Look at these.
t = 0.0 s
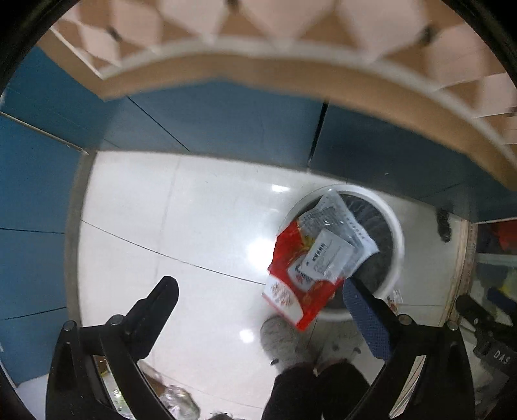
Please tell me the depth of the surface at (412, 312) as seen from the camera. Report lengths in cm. 47.3cm
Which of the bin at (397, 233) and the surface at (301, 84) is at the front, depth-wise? the surface at (301, 84)
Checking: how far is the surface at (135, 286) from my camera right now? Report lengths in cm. 61.1cm
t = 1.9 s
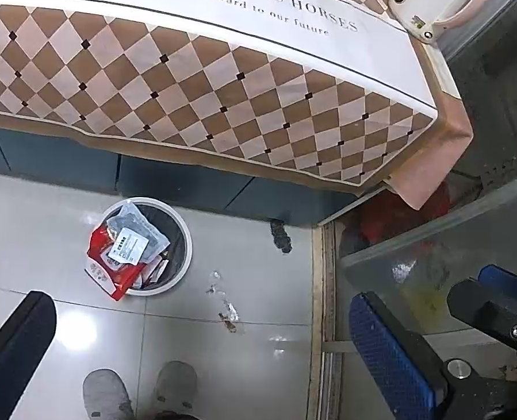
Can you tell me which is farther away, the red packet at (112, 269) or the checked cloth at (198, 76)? the red packet
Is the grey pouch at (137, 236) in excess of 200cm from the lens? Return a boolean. false
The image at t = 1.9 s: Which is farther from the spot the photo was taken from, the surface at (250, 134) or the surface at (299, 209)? the surface at (299, 209)
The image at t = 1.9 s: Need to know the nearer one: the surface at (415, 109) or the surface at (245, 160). the surface at (415, 109)
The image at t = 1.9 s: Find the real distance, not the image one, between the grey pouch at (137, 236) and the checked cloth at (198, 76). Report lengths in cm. 38.6cm
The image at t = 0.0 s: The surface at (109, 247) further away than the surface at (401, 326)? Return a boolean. true
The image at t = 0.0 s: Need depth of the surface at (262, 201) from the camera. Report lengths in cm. 58.9cm
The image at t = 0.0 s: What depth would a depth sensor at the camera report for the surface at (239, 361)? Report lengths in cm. 53.8cm
